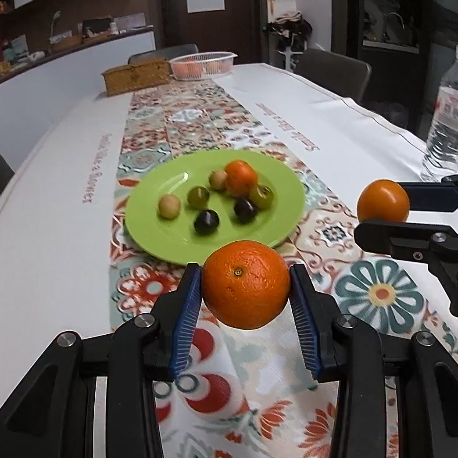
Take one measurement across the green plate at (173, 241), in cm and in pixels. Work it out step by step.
True size ≈ 21.3 cm
Edges: (126, 226), (301, 183)
Size in the image = √((301 - 126)² + (226 - 183)²) = 180 px
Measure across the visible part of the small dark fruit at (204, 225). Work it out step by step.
True size ≈ 2.9 cm
Edges: (200, 235), (212, 210)
Size in the image = √((212 - 200)² + (235 - 210)²) = 28 px
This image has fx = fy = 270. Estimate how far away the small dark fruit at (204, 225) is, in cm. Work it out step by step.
Depth = focal length · true size / size in the image = 270 · 2.9 / 28 = 28.0 cm
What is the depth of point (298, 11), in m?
1.826
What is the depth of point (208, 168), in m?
0.382
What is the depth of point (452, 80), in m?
0.254
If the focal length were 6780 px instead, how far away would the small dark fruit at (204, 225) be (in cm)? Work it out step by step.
Depth = focal length · true size / size in the image = 6780 · 2.9 / 28 = 702.2 cm
